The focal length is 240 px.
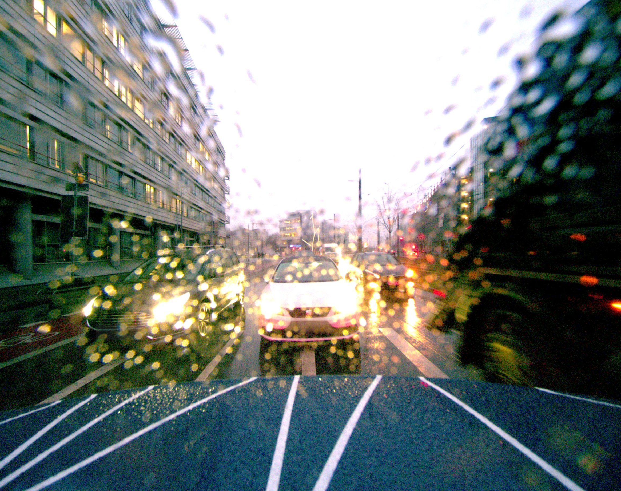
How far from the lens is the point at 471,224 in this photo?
2486mm

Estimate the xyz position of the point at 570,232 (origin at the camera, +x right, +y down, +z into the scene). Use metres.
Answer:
(1.99, -0.10, 1.99)

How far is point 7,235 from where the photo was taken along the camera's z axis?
10.3 metres

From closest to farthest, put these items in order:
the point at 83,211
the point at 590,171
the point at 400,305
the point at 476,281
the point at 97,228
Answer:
the point at 590,171 < the point at 476,281 < the point at 400,305 < the point at 83,211 < the point at 97,228

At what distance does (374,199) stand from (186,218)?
21093mm

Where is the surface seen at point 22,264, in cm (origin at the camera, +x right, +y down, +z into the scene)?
(-1298, 84, 1014)

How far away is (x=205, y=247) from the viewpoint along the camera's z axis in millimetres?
38542

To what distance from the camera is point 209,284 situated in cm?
495

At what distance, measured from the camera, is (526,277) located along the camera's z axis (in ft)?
6.64

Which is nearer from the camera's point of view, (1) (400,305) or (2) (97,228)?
(1) (400,305)

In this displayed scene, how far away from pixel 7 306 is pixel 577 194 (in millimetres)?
13770

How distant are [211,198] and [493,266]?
41.2 metres

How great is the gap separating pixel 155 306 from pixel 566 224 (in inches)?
192

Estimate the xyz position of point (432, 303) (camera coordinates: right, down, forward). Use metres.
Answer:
(1.59, 0.77, 3.26)

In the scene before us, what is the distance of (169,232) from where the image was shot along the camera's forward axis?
84.7 feet

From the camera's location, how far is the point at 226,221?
158 feet

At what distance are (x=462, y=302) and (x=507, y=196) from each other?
3.72ft

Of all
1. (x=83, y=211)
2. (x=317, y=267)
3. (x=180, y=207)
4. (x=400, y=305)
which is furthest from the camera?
(x=180, y=207)

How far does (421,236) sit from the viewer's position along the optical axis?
1559 inches

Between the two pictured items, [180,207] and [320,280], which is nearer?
[320,280]

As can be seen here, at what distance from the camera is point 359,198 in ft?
80.5

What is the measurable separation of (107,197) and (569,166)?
19.8m

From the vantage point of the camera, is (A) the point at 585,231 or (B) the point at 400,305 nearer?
(A) the point at 585,231
